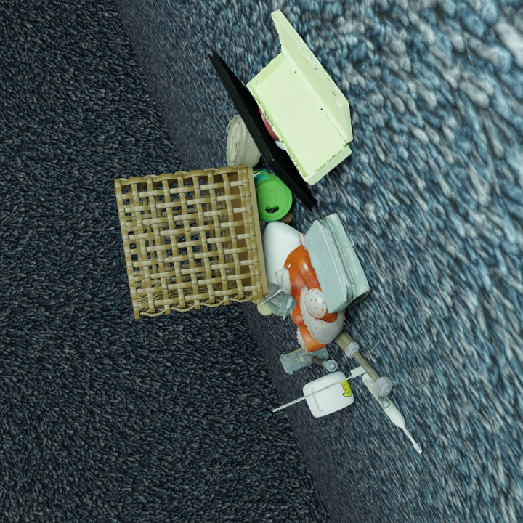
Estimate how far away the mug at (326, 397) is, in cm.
135.8
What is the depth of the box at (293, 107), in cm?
80.8
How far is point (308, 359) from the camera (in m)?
1.315
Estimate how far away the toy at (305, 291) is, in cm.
110.6
